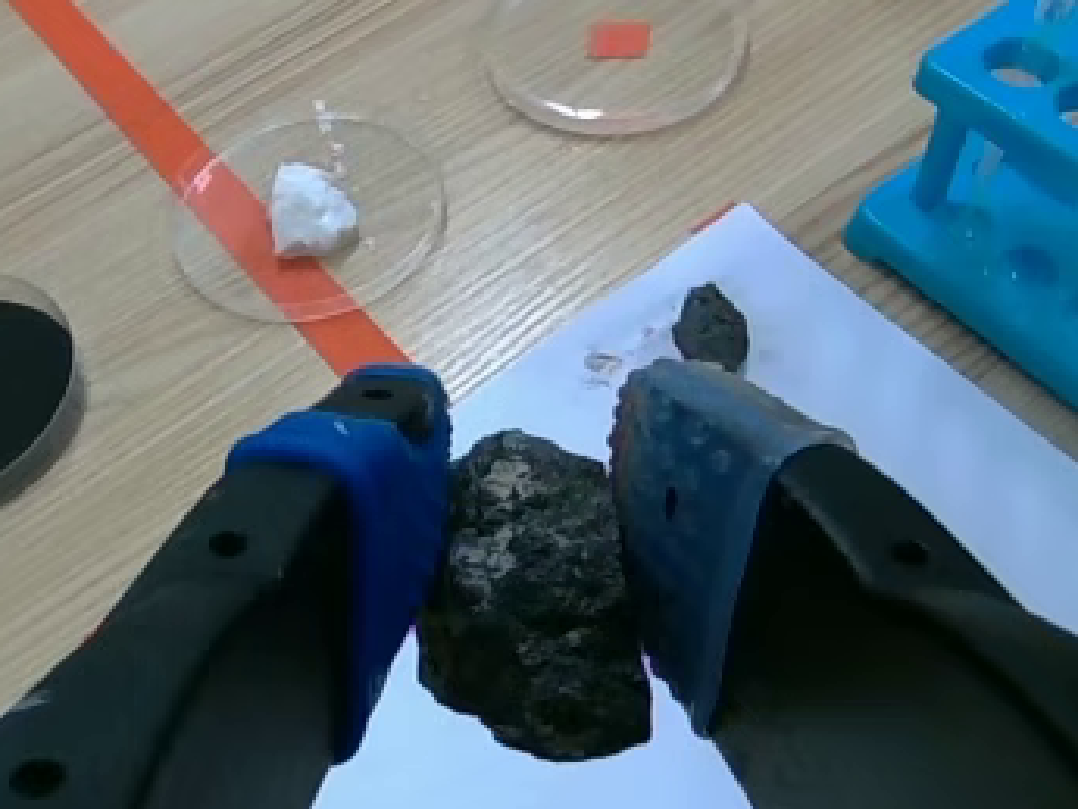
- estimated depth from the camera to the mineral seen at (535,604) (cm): 13
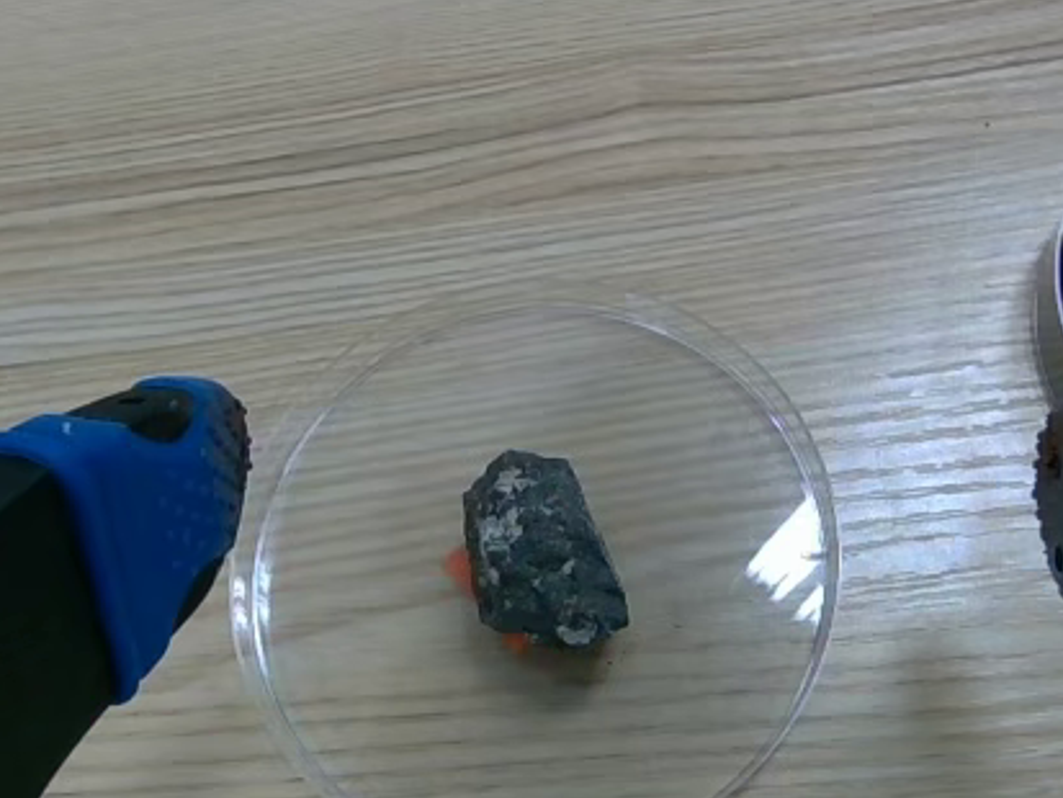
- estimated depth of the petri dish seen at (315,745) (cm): 15
